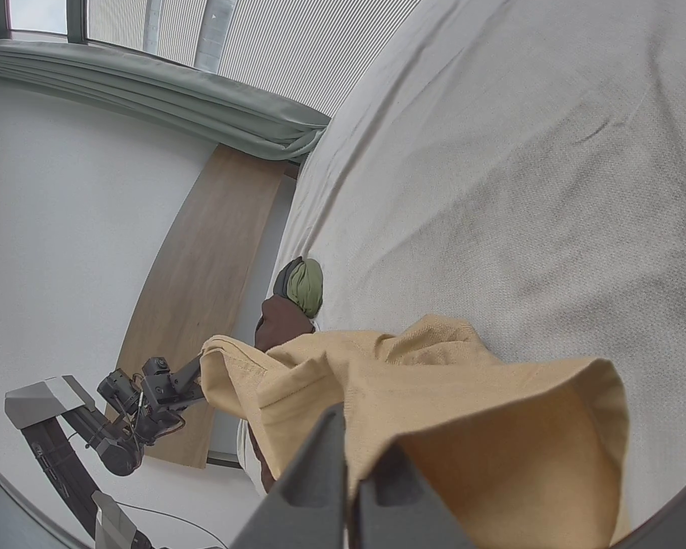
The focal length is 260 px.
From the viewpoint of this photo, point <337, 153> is 762 mm away.
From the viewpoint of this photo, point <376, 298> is 333 mm away.
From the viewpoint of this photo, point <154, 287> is 879 mm away.
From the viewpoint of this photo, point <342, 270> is 457 mm away.
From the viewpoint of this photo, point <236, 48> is 895 mm away.
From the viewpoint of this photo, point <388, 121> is 468 mm away.
